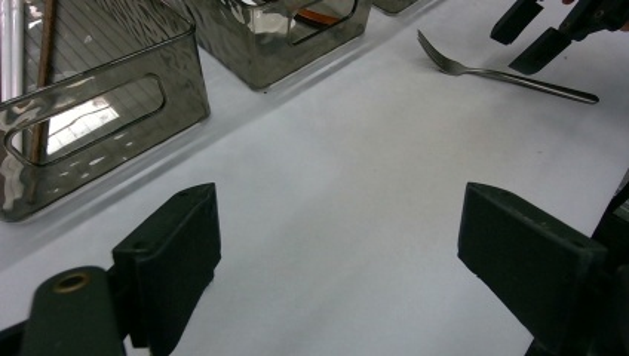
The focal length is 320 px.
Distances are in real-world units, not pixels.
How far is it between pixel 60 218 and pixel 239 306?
12.9 cm

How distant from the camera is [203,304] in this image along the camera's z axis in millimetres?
183

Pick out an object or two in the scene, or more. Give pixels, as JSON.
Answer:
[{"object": "fork", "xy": [503, 73]}]

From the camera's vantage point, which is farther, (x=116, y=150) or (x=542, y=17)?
(x=542, y=17)

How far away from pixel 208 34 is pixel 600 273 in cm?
29.9

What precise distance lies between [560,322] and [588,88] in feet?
1.203

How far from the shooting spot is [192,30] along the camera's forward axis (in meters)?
0.196

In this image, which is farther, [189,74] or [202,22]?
[202,22]

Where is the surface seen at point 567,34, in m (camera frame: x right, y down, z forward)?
(0.198, -0.111, 0.247)

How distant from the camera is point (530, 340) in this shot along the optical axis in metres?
0.189

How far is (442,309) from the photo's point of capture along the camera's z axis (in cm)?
19.4

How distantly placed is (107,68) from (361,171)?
0.567 ft

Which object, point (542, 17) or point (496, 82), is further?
point (542, 17)

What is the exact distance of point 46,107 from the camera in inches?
6.41

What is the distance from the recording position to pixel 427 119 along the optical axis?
281 millimetres

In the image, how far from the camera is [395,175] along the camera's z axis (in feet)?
0.802

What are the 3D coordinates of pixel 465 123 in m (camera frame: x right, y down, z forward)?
(0.134, -0.047, 0.282)

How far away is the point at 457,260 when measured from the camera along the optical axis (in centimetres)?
21.2
